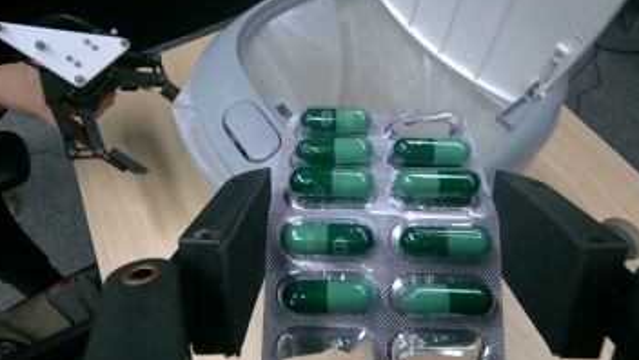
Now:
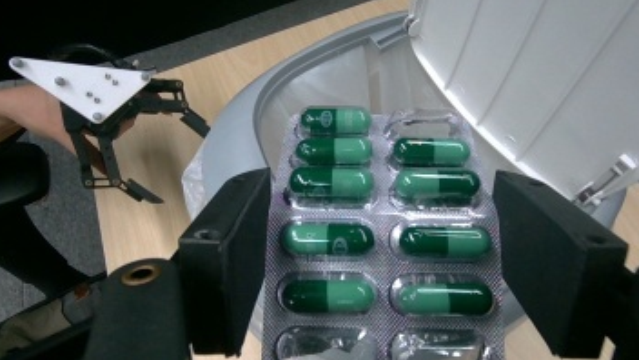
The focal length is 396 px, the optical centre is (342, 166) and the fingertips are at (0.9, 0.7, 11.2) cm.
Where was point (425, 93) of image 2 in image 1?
[392, 37]
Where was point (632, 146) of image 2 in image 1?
[564, 34]
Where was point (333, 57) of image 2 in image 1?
[305, 0]
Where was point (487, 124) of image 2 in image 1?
[447, 51]
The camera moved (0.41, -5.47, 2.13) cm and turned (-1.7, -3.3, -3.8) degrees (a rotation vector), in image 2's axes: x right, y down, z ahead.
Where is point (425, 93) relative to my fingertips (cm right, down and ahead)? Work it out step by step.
In image 1: (392, 37)
Lens distortion: small
With the camera's turn undone = (392, 37) rotated by (1.7, 3.3, 3.8) degrees = (425, 27)
Parallax in y = 27 − 93 = -66 px
Pixels from centre = 27 − 166 = -139 px
Depth = (focal length × move down − pixels from centre × move ahead) / parallax = (396 × (-5.47) − (-139) × 2.13) / (-66) = (-2166.12 − (-296.07)) / (-66) = -1870.05 / (-66) = 28.3 cm
Right of the camera = (x − centre x) × depth / focal length = (425 − 342) × 28.3 / 396 = 5.9 cm
Down from the camera = (y − centre y) × depth / focal length = (93 − 166) × 28.3 / 396 = -5.2 cm
From the fingertips = (right, down, depth) − fingertips = (5.9, -5.2, 28.3) − (0.9, 0.7, 11.2) = (5.0, -5.9, 17.1) cm
Between the fingers? no
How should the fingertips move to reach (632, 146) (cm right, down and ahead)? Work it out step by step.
In image 1: (564, 34)
Lens distortion: small
With the camera's turn undone = (564, 34) rotated by (1.7, 3.3, 3.8) degrees = (607, 32)
Parallax in y = 32 − 146 = -114 px
Pixels from centre = 32 − 166 = -134 px
Depth = (focal length × move down − pixels from centre × move ahead) / parallax = (396 × (-5.47) − (-134) × 2.13) / (-114) = (-2166.12 − (-285.42)) / (-114) = -1880.7 / (-114) = 16.5 cm
Right of the camera = (x − centre x) × depth / focal length = (632 − 342) × 16.5 / 396 = 12.1 cm
Down from the camera = (y − centre y) × depth / focal length = (146 − 166) × 16.5 / 396 = -0.8 cm
From the fingertips = (right, down, depth) − fingertips = (12.1, -0.8, 16.5) − (0.9, 0.7, 11.2) = (11.2, -1.5, 5.3) cm
Between the fingers? no
